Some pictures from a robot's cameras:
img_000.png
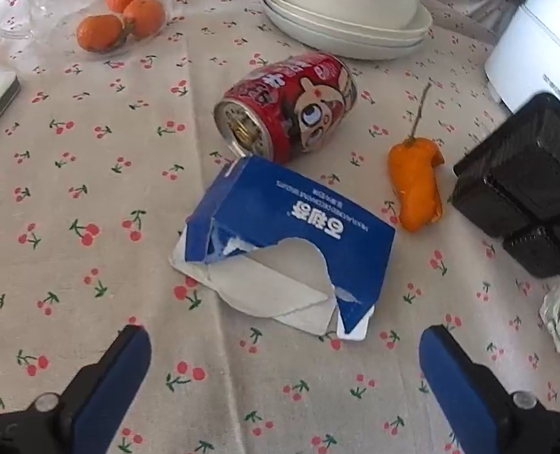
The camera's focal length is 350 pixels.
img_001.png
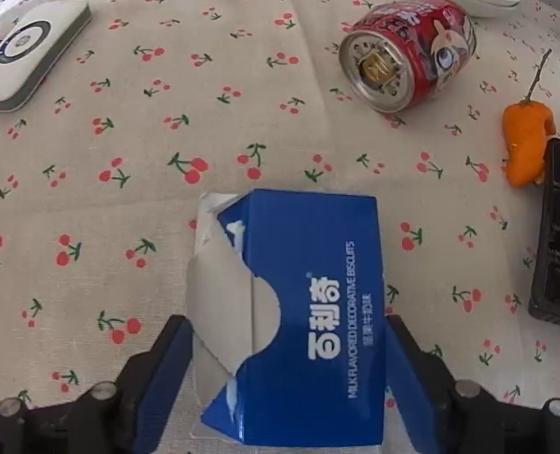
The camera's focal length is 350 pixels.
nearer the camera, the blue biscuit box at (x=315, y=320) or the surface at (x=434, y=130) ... the blue biscuit box at (x=315, y=320)
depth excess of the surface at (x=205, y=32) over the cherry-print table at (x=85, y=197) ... 1.8 inches
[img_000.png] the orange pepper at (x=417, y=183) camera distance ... 7.8 inches
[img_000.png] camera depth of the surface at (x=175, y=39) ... 10.1 inches
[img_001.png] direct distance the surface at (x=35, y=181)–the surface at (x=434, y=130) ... 8.4 inches
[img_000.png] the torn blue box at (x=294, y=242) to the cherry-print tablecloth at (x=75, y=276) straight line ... 4.4 inches
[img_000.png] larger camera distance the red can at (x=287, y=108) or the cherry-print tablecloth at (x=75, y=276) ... the red can
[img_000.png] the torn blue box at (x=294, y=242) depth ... 6.5 inches
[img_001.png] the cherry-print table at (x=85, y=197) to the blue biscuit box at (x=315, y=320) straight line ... 4.4 inches
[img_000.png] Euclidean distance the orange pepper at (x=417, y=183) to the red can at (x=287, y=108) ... 3.5 inches
